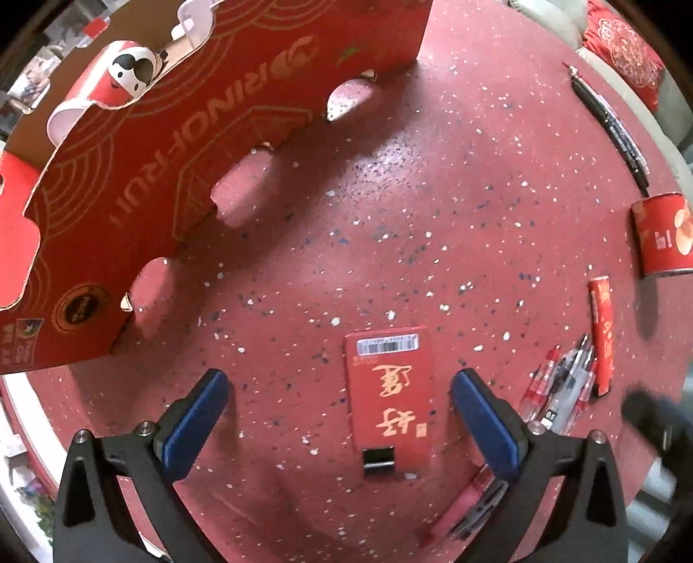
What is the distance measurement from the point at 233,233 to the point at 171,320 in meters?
0.055

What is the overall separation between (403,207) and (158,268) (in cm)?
12.9

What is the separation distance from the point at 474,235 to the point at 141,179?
141 mm

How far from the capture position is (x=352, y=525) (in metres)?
0.106

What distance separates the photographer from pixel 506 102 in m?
0.118

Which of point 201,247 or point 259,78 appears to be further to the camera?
point 201,247

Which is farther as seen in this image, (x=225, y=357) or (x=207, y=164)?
(x=225, y=357)

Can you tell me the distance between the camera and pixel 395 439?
0.357ft

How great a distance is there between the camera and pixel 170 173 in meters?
0.077

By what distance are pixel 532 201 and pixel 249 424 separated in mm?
190

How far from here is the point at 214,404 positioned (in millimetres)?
95

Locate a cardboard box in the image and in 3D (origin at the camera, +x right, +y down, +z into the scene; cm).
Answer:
(181, 143), at (-5.6, -5.3, 7.0)

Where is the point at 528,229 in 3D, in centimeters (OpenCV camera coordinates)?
(10.0, -3.5, 11.3)

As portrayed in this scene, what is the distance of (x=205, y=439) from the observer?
0.083 m

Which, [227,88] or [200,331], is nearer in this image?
[227,88]

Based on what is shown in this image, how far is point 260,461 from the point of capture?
4.34 inches

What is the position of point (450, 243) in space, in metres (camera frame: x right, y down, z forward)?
(0.051, -0.024, 0.114)

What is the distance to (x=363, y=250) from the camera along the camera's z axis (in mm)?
115
